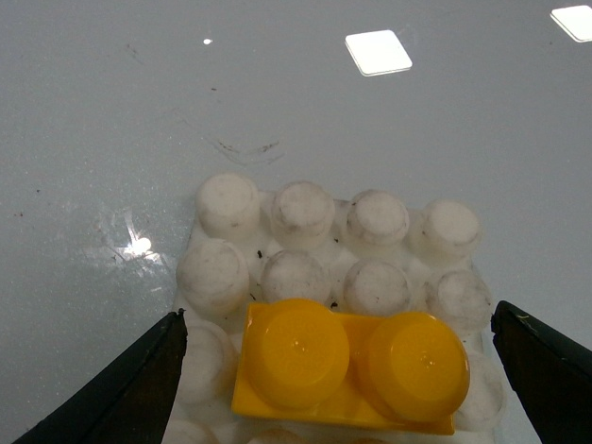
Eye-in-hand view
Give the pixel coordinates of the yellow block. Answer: (347, 364)
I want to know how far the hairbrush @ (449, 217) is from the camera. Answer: I don't see the hairbrush anywhere in the frame.
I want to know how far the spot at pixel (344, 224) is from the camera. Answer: about 157 millimetres
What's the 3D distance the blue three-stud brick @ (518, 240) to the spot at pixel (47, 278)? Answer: I can't answer that: there isn't a blue three-stud brick in the photo.
